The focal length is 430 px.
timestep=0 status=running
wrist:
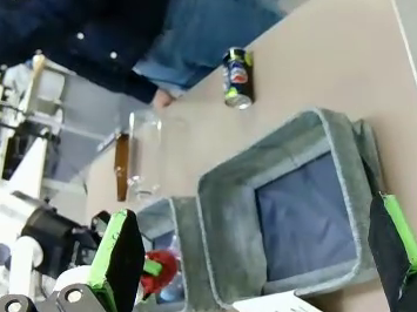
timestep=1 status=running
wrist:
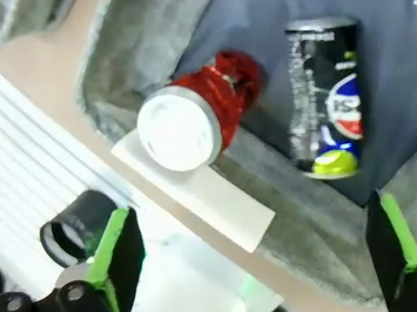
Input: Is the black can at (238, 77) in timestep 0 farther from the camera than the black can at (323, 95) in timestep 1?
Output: yes
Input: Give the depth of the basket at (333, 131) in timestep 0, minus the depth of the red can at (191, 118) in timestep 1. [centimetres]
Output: 27.9 centimetres
